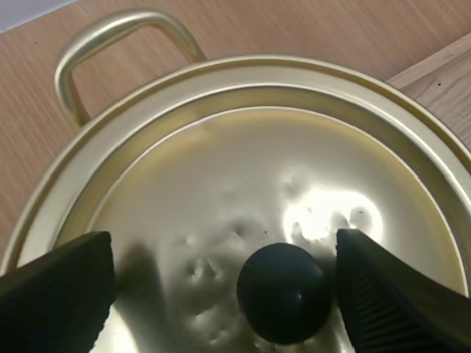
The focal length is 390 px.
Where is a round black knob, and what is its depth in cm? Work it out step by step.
Position in the image: (284, 293)
Edges: (248, 258), (319, 329)
Size in the image = √((319 − 248)² + (329 − 258)²) = 100 px
Actual size ≈ 2.7 cm
Distance from the camera = focal length × actual size ÷ size in the image = 390 × 2.7 ÷ 100 = 10.5 cm
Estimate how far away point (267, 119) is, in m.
0.15
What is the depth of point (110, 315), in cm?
12.4
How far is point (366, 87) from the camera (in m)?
0.15
